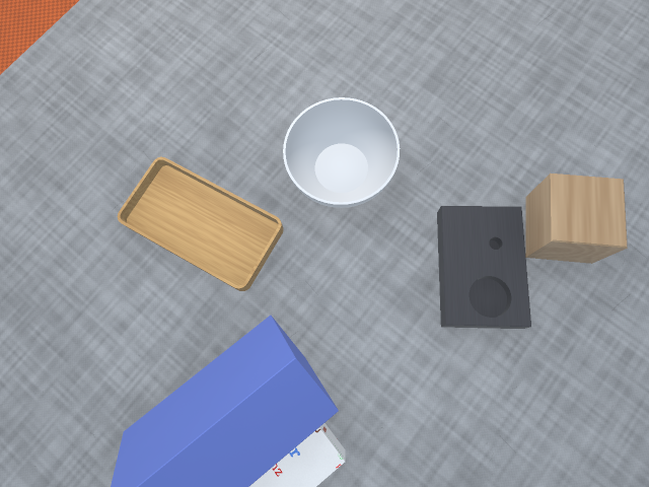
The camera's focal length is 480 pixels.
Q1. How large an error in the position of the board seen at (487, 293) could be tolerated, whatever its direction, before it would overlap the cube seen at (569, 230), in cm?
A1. 0.6 cm

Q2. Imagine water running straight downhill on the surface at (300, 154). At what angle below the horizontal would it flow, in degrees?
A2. 51°

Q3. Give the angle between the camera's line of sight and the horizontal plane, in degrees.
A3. 75°

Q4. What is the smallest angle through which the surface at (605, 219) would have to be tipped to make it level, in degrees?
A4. 0°

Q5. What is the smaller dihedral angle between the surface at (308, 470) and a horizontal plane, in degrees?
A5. 0°

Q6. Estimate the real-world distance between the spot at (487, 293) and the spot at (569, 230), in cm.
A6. 7.2 cm

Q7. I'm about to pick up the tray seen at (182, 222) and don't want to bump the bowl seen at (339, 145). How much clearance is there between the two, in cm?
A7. 2.8 cm

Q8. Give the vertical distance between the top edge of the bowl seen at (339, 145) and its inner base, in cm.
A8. 3.4 cm

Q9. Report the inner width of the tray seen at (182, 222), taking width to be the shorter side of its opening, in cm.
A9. 5.9 cm

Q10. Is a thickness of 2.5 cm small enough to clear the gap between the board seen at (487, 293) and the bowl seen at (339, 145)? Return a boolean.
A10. True

